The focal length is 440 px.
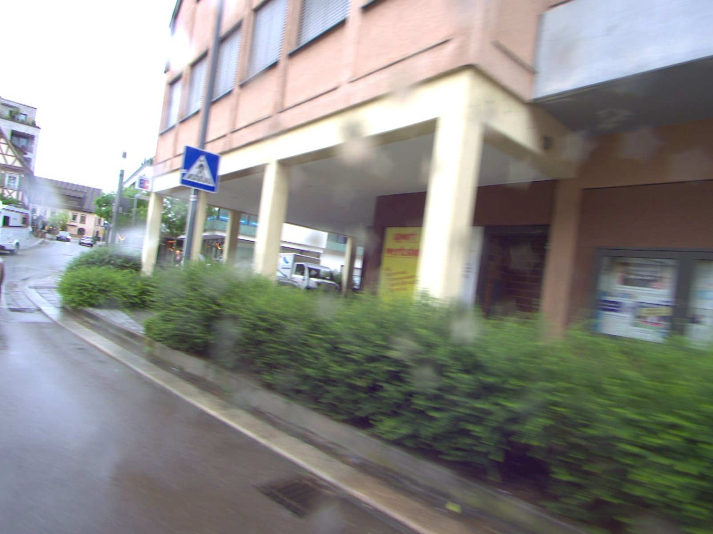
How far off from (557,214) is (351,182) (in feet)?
12.4

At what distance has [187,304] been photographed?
543 centimetres

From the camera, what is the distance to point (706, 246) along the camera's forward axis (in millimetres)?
5130

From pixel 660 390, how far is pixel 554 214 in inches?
176

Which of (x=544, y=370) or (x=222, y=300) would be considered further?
(x=222, y=300)

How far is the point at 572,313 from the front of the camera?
20.3 feet

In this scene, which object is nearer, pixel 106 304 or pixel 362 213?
pixel 106 304

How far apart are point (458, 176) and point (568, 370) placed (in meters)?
2.25

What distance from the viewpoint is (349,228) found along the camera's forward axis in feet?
52.2

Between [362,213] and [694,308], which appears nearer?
[694,308]

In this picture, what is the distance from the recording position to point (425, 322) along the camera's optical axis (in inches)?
145

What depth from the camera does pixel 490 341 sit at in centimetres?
315

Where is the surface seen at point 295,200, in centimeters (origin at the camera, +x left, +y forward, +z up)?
(162, 1165, 169)

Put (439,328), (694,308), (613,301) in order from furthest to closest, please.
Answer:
(613,301) > (694,308) > (439,328)

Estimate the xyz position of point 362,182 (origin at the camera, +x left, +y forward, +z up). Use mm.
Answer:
(-115, 8483, 1562)

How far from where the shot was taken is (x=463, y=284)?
4737mm

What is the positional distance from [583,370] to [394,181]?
18.7ft

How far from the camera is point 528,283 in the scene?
778cm

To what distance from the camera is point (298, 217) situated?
15.0 meters

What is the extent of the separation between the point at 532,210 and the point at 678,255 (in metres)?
2.04

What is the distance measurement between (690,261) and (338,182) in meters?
5.81

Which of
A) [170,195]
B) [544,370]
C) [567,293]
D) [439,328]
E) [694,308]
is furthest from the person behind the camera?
[170,195]

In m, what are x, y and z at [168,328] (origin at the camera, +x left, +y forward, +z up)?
(2.53, 5.82, -0.79)
